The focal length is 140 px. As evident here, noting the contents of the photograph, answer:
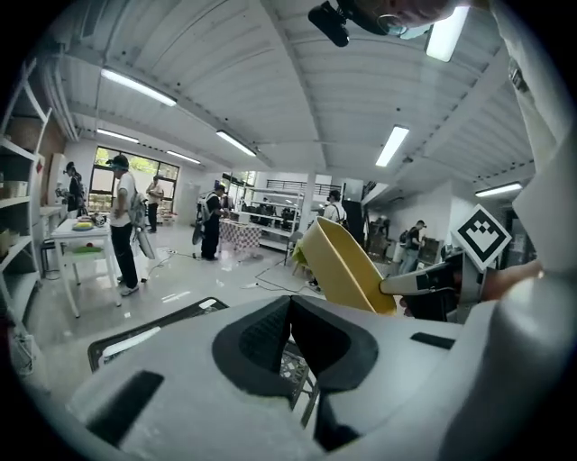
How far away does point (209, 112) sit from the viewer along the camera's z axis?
1.901 m

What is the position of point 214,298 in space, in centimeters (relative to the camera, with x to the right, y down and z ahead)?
(-38.7, 36.7, 61.3)

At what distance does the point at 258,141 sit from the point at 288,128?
1.042 m

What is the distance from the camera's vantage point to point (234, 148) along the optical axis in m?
3.441

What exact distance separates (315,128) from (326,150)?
1131mm

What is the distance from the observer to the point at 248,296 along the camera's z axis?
5.480 feet

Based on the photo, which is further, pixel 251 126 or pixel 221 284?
pixel 251 126

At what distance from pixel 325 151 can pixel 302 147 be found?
583mm

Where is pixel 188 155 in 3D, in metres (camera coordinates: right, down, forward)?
(-3.392, -2.515, 3.702)

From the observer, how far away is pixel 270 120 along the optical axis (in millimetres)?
2166

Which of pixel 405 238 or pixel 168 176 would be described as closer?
pixel 405 238

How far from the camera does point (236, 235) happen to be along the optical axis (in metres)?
2.727

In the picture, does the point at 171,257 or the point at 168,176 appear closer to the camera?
the point at 171,257

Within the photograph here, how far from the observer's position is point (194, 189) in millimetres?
4834

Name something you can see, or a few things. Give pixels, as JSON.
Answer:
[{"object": "container", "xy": [343, 266]}]

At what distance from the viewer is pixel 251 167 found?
458.0 centimetres

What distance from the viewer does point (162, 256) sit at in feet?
6.695

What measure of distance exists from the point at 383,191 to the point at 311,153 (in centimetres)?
292.0
